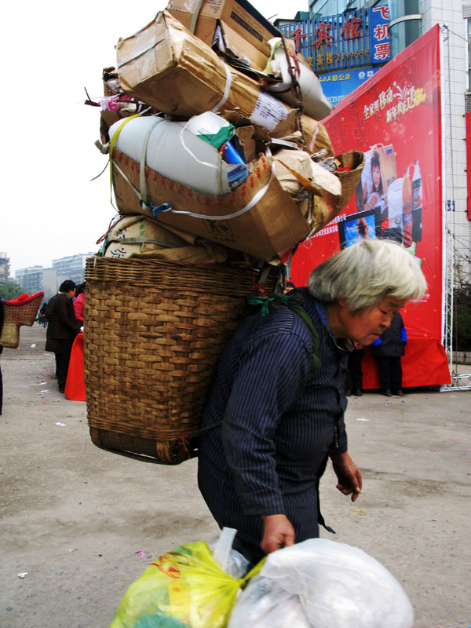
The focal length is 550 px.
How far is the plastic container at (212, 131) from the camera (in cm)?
148.8
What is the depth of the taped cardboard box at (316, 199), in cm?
162.9
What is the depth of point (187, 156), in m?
1.55
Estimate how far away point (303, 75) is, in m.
1.96
